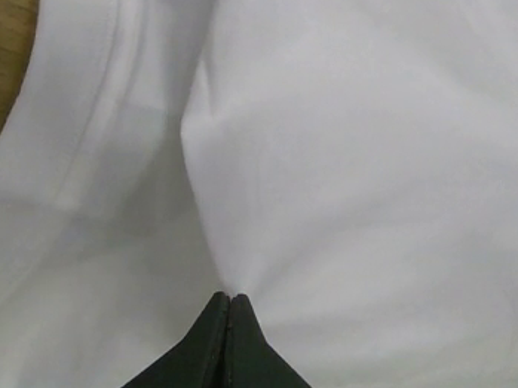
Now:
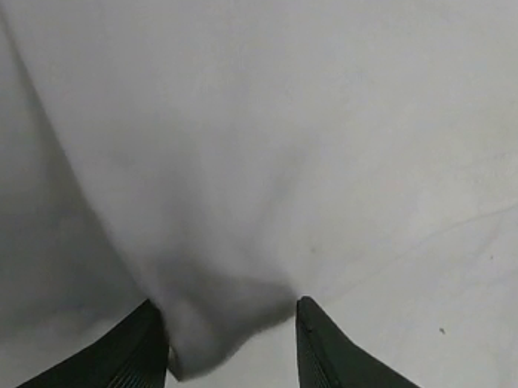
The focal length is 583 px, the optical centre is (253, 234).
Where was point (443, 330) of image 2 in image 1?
out of view
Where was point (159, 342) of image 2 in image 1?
on the gripper
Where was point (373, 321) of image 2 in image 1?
out of view
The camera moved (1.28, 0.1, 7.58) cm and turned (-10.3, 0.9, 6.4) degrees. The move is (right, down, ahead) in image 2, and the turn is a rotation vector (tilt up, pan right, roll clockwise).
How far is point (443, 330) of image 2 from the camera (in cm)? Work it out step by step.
In image 1: out of view, so can't triangulate
Depth ~ 21.5 cm
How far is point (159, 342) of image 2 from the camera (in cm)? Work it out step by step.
In image 1: it moves with the camera, so can't triangulate
Depth ~ 12.9 cm
